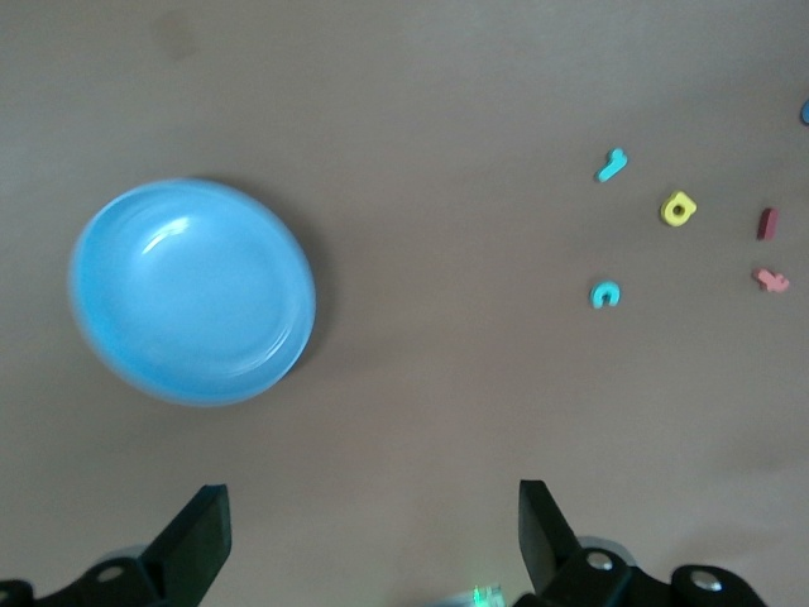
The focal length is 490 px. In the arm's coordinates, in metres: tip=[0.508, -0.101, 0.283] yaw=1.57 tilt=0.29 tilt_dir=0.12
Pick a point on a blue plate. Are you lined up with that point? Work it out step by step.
Blue plate: pixel (192, 285)
Spot straight below the gripper: (383, 260)
Error right in the picture ≈ -0.167 m
Error up in the picture ≈ -0.015 m
Picture right, in the arm's axes = (cos(yaw), sin(yaw)) = (cos(1.57), sin(1.57)) = (0.001, 1.000)
Picture up, in the arm's axes = (-sin(yaw), cos(yaw)) = (-1.000, 0.001)
Move = error right * picture right + error up * picture up = -0.167 * (0.001, 1.000) + (-0.015) * (-1.000, 0.001) = (0.015, -0.167) m
Target = tip + move = (0.508, -0.101) + (0.015, -0.167) = (0.523, -0.268) m
Length of the move = sqrt(0.015^2 + (-0.167)^2) = 0.168 m
Lined up (within 0.02 m)? 0.168 >= 0.02, so no
